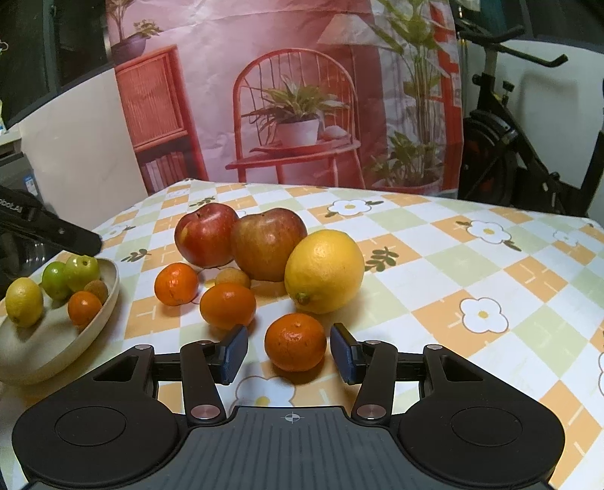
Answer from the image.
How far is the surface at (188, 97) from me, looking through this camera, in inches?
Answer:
about 27.4 inches
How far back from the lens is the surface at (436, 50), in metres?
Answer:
about 0.734 metres
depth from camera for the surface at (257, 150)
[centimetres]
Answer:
about 84.3 centimetres
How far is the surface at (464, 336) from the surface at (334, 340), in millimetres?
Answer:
about 104 millimetres
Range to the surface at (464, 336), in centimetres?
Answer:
about 15.8 centimetres
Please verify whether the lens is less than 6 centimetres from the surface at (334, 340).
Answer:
no
